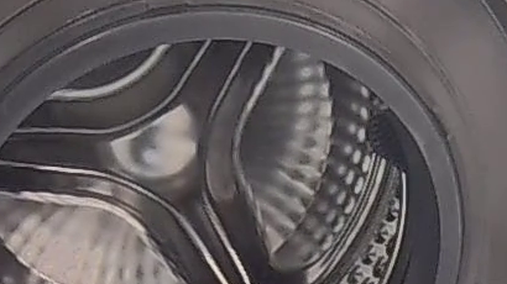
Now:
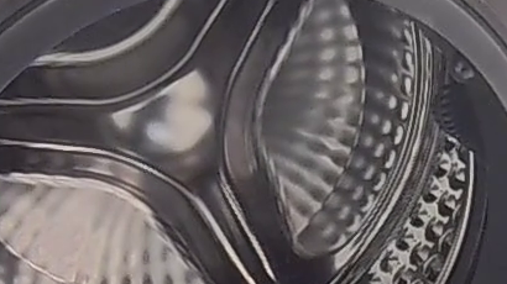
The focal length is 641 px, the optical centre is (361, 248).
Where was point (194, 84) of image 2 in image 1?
[180, 117]
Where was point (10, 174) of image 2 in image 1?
[22, 193]
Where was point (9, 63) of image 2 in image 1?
[31, 97]
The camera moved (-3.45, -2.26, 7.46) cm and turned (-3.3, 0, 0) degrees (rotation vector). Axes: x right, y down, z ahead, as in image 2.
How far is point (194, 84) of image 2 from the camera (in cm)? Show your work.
Match in image 1: (180, 117)
Lens distortion: too large to triangulate
Depth: about 48.9 cm
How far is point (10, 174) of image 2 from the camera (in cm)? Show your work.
Match in image 1: (22, 193)
Lens distortion: too large to triangulate
Depth: about 47.5 cm
